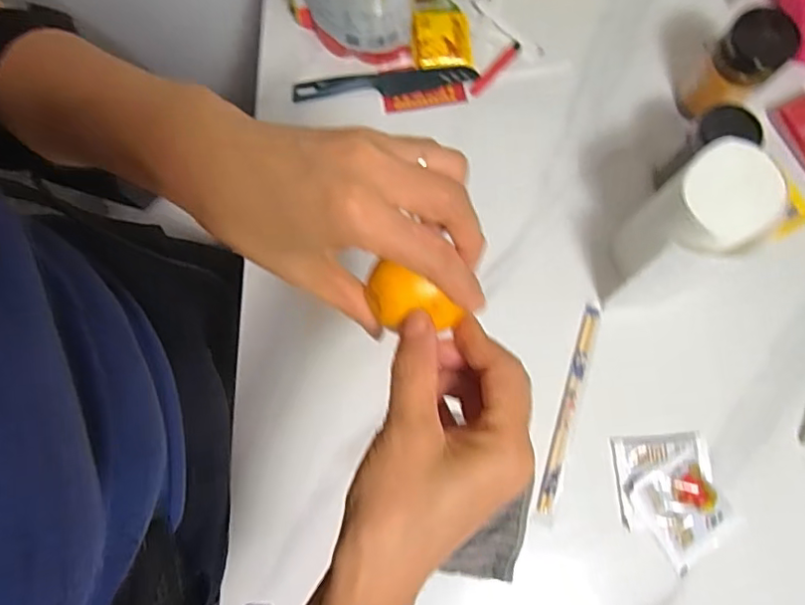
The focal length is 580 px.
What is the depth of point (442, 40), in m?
0.628
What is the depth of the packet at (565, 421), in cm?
54.9
